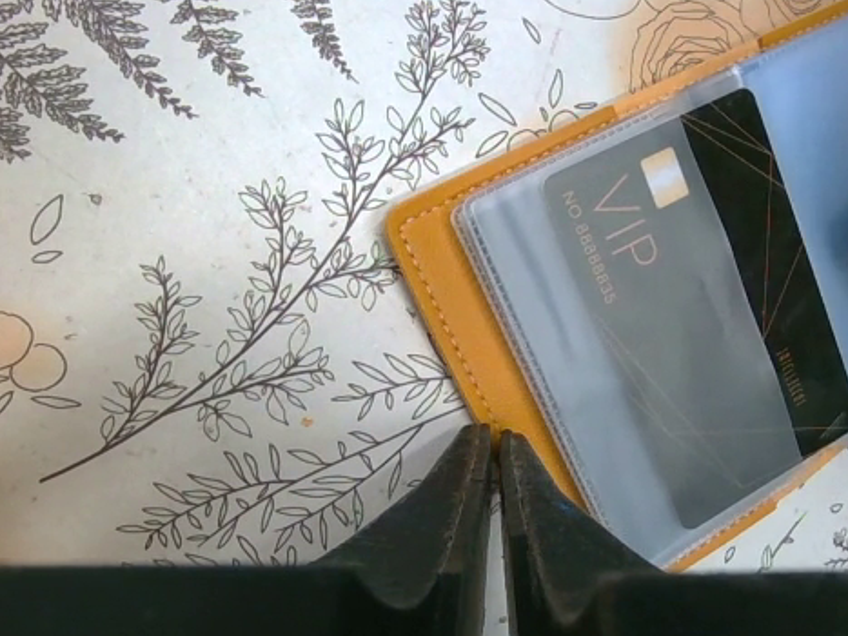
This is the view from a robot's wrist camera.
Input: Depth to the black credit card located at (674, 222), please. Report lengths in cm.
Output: about 15.6 cm
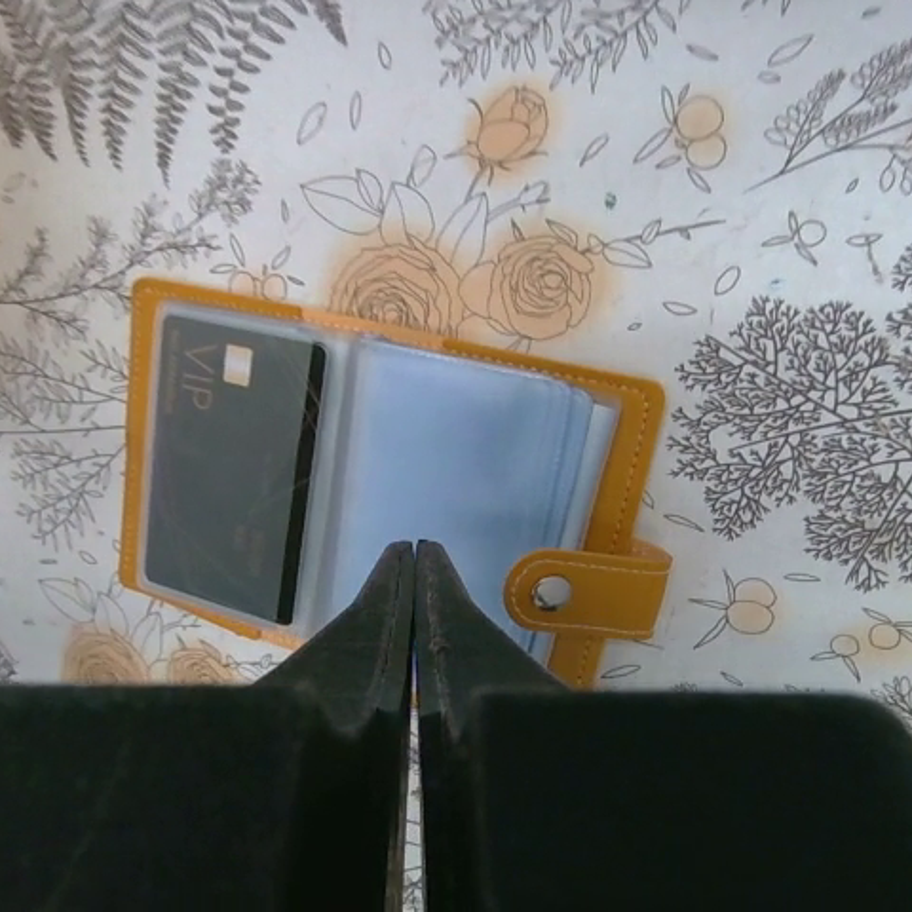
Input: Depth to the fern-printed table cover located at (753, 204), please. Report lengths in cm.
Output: about 17.0 cm
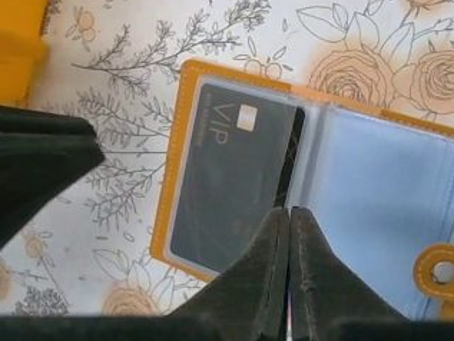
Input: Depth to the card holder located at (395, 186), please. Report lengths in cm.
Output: about 22.8 cm
